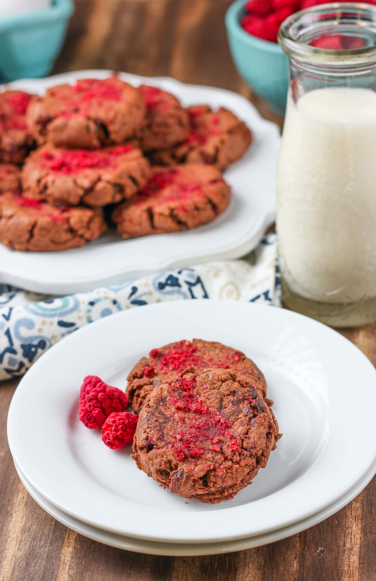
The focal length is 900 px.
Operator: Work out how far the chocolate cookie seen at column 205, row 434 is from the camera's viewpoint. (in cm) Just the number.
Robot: 38.2
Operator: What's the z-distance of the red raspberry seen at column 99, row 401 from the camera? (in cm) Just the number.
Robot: 41.6
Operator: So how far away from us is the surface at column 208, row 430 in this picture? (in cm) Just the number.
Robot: 38.4
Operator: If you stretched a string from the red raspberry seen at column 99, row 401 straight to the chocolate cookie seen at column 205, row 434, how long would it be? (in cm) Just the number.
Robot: 6.0
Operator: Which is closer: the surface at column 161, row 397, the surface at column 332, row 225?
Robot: surface at column 161, row 397
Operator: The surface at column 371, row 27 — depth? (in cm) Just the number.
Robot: 46.8
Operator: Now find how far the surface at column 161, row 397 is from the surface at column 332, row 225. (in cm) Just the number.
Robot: 13.9
